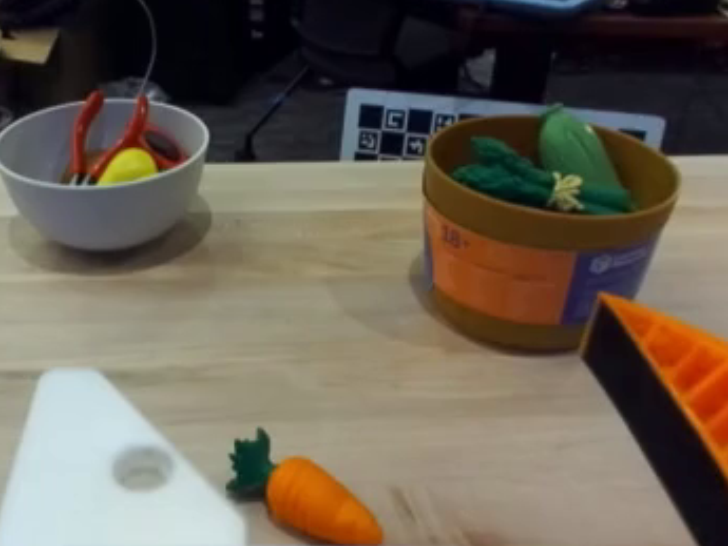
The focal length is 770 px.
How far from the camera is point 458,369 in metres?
0.457

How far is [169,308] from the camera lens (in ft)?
1.586

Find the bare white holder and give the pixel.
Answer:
(106, 498)

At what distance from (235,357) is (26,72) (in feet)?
9.482

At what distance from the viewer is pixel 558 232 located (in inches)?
16.45

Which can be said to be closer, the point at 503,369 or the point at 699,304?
the point at 503,369

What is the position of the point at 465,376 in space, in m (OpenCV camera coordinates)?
(0.056, 0.059, 0.452)

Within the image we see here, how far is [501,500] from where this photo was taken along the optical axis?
0.379 metres

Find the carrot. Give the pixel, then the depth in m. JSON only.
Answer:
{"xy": [302, 494], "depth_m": 0.327}

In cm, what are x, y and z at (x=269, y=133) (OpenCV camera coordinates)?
(-36.1, -52.9, 290.1)

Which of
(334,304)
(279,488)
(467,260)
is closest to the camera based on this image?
(279,488)

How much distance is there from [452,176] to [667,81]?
3.410 metres

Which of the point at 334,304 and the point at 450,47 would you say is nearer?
the point at 334,304

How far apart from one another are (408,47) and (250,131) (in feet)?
2.216

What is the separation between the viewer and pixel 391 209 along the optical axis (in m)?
0.613

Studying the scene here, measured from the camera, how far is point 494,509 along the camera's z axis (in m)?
0.375

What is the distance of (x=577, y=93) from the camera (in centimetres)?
336.8

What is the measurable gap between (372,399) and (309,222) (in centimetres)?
19.8

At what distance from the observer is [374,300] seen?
1.671 feet
